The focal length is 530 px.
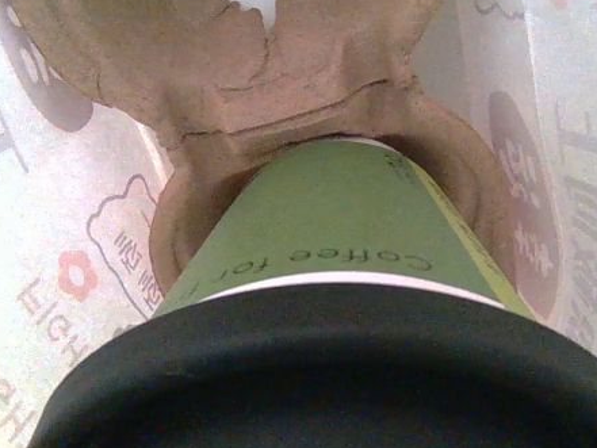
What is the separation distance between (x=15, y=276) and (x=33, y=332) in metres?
0.013

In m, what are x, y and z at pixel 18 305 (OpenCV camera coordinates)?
(-0.060, 0.018, 0.118)

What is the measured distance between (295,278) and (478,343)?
24 millimetres

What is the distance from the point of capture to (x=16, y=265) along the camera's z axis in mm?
121

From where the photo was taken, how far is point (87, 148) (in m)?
0.153

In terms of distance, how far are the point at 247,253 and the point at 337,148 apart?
5.9 centimetres

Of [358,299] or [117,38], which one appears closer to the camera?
[358,299]

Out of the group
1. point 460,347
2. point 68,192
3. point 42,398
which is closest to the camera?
point 460,347

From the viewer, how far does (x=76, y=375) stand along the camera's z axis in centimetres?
6.3

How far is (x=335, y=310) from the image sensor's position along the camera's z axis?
0.056 metres

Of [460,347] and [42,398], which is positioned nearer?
[460,347]

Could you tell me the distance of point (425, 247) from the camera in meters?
0.077

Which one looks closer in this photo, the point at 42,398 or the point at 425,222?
the point at 425,222

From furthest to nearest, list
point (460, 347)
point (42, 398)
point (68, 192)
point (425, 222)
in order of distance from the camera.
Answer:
point (68, 192) > point (42, 398) > point (425, 222) > point (460, 347)

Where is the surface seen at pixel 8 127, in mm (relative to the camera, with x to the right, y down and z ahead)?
(-67, -22, 131)

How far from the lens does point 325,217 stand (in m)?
0.085

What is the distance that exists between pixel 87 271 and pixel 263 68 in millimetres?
69

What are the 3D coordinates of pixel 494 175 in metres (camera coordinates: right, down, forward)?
(0.054, -0.013, 0.145)

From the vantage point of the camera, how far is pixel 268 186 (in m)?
0.114

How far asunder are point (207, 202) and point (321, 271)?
97 mm

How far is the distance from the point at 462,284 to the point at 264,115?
0.089 m

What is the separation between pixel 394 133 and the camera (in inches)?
5.77

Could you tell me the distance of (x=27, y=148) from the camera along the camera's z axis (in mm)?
134
